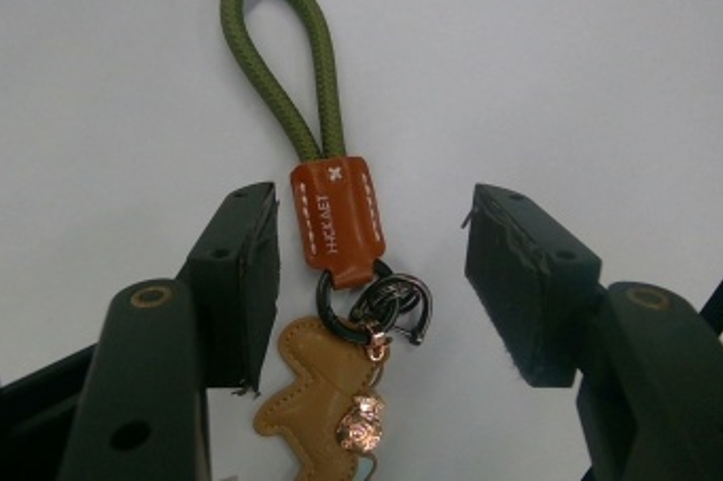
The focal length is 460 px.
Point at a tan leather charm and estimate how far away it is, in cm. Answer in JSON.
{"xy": [344, 242], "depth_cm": 14.1}
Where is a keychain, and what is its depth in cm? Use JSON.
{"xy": [325, 412], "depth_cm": 14.4}
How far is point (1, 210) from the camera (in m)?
0.136
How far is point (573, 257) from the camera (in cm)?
7.8
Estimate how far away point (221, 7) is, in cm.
14.4
